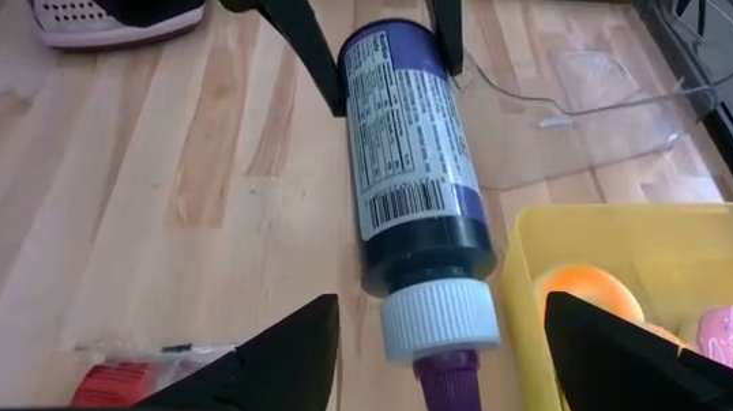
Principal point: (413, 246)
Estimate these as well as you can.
quick one: x, y, z of the purple nozzle from the camera in cm? axes x right, y up, z backward.
Answer:
0.7, -2.7, -9.4
Suppose the fingertips of the gripper sit at the origin. Along the camera axes, x right, y up, z backward, where is the purple-labelled bottle, in cm?
Answer:
-0.8, 2.1, 1.0
